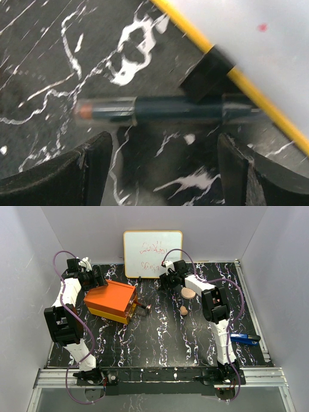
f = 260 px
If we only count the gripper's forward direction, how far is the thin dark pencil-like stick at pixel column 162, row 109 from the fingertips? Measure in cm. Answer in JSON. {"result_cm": 0.9}
